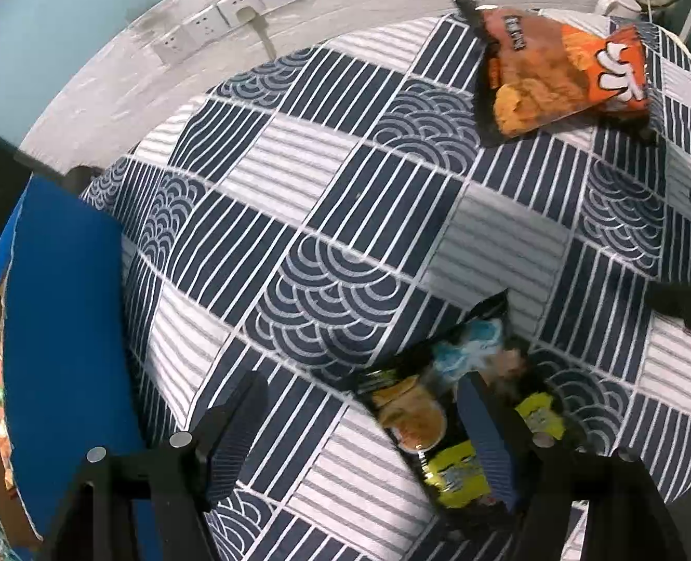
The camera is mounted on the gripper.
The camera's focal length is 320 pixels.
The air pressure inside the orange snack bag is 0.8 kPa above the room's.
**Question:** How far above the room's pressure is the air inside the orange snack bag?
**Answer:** 0.8 kPa

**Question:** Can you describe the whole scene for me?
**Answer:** A table is covered with a navy and white patchwork-patterned cloth, with an orange snack bag near the top right and a dark, colorful packet near the bottom. Black gripper fingers reach in from the bottom edge, and a blue object stands at the left. Behind the table there is a pale ledge with what look like power sockets.

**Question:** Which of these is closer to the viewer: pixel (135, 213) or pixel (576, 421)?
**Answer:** pixel (576, 421)

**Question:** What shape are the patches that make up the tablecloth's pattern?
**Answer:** Squares

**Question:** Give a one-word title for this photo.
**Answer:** Snacks

